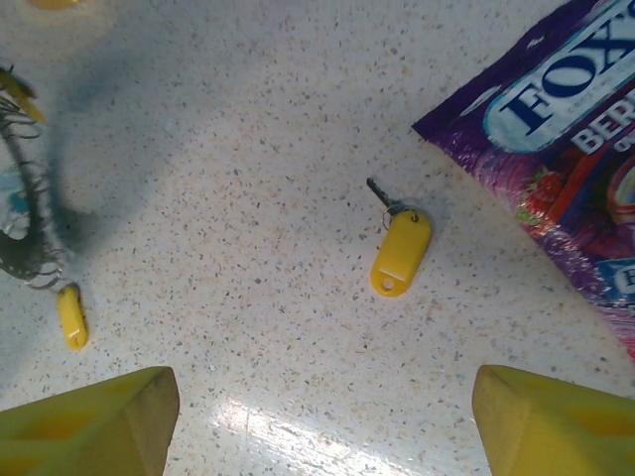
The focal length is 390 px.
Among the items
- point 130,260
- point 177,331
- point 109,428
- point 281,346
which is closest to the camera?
point 109,428

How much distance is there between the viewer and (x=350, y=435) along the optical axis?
209 millimetres

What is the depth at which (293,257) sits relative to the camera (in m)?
0.235

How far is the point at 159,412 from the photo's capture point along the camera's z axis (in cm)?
8.4

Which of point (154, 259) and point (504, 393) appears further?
point (154, 259)

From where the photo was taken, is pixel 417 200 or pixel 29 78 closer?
pixel 417 200

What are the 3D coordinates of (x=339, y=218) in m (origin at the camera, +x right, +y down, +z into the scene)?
(0.012, -0.014, 0.228)

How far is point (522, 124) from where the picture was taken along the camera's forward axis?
0.588ft

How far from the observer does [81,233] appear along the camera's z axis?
0.980ft

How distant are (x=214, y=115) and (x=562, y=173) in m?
0.214

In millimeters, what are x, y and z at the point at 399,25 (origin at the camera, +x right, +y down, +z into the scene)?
(48, -131, 232)

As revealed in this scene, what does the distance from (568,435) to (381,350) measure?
0.501 feet

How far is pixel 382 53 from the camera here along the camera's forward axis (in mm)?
233

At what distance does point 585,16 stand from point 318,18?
150mm

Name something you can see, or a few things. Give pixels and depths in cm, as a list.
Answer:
- purple snack packet (566, 149): 16.9 cm

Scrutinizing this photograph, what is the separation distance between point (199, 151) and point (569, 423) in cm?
25.9

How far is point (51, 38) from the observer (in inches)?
13.58

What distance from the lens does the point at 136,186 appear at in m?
0.286
